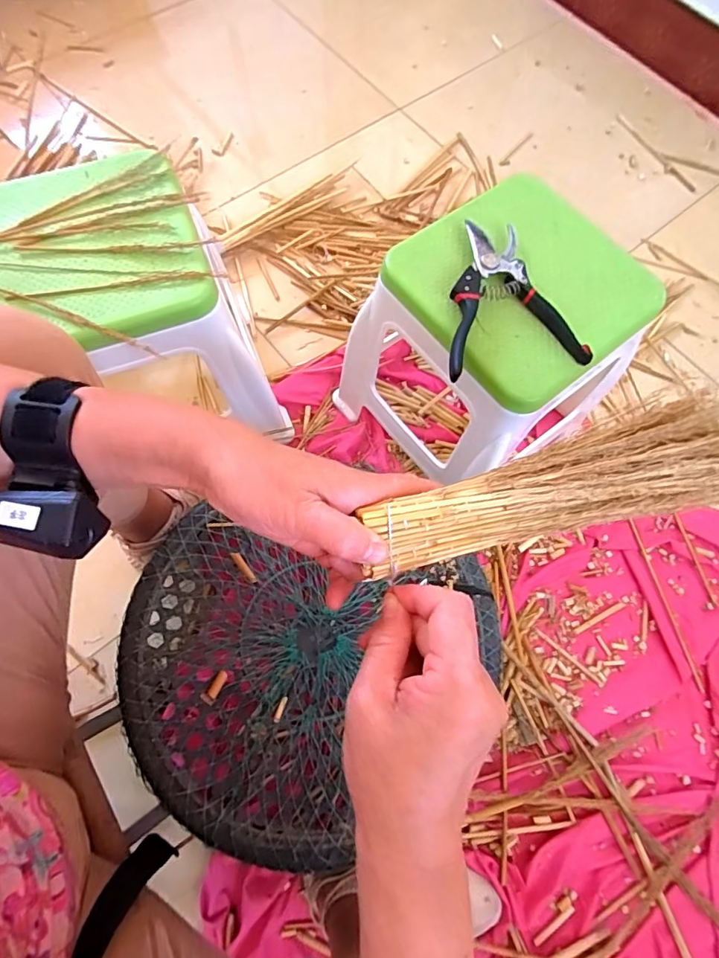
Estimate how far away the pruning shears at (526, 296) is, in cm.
49.1
